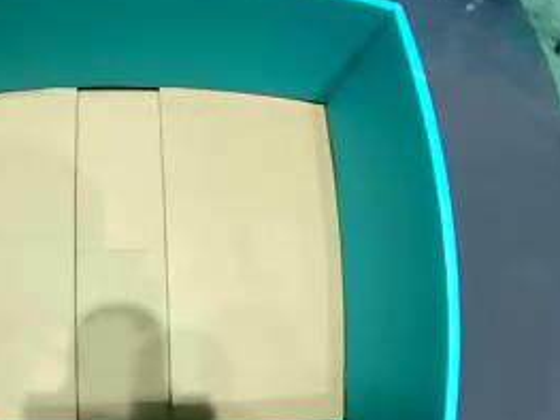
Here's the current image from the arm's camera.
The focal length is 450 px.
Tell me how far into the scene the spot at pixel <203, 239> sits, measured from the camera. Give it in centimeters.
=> 33.6 cm from the camera.
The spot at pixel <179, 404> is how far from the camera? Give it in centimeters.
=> Around 30.0 cm.
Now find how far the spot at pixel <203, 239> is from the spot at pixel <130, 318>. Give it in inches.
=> Looks like 3.2 in.
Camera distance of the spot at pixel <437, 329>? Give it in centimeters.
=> 24.8 cm or so.
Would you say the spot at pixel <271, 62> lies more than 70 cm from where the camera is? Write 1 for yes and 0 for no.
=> 0
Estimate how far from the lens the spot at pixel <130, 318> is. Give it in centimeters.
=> Roughly 30.4 cm from the viewpoint.
